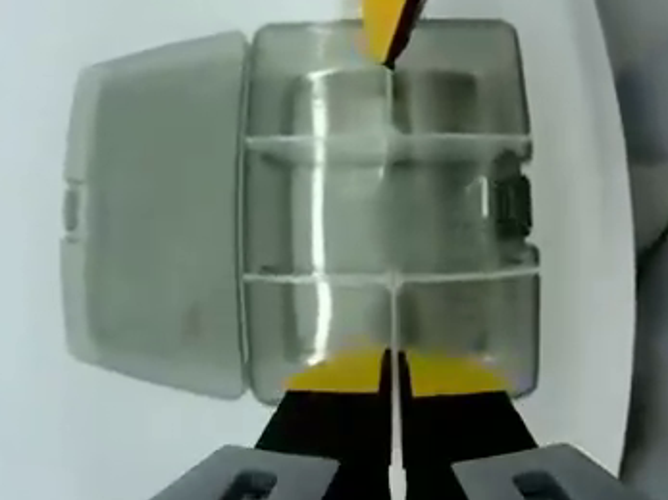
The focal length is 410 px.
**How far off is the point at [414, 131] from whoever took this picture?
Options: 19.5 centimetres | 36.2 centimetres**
19.5 centimetres

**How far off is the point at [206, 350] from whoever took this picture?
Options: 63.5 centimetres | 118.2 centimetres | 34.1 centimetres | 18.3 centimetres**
18.3 centimetres

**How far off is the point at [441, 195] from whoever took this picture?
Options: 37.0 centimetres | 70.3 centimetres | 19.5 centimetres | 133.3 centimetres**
19.5 centimetres

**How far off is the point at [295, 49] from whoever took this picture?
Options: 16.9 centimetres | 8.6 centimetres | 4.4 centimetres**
16.9 centimetres

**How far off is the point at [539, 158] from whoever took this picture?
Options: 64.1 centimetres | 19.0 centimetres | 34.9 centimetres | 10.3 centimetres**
19.0 centimetres

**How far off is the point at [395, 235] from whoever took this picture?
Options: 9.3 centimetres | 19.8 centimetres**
19.8 centimetres

